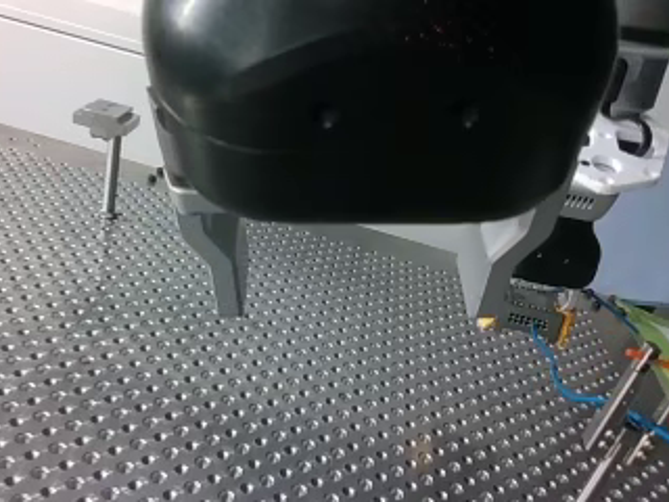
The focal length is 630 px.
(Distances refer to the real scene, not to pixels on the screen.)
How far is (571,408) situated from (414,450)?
17.4 cm

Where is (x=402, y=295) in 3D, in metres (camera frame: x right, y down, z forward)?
(0.068, 0.045, 0.636)

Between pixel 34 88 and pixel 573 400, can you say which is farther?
pixel 34 88

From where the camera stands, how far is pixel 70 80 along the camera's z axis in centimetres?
120.5

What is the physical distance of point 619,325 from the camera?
27.96 inches

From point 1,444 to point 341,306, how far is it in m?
0.31

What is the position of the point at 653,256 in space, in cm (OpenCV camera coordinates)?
(40.9, 0.7, 83.6)

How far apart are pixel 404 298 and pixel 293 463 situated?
0.27m

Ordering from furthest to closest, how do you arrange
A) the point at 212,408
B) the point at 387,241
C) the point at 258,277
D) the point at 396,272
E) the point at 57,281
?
the point at 387,241
the point at 396,272
the point at 258,277
the point at 57,281
the point at 212,408

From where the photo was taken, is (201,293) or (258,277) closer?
(201,293)

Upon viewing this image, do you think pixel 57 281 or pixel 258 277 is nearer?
pixel 57 281

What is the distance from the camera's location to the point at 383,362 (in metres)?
0.52

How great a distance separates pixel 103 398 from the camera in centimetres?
40.0

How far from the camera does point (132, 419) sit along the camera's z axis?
1.282 ft

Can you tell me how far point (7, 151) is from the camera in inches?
27.31

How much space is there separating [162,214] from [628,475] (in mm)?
483

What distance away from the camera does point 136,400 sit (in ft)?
1.33

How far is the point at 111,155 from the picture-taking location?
594 mm

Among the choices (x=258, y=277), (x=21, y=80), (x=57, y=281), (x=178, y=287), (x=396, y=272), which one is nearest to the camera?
(x=57, y=281)

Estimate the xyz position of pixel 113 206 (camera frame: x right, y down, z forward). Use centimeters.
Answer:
(-21.7, -4.4, 62.1)

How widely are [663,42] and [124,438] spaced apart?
0.39m

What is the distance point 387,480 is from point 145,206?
402 millimetres

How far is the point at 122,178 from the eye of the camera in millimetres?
713
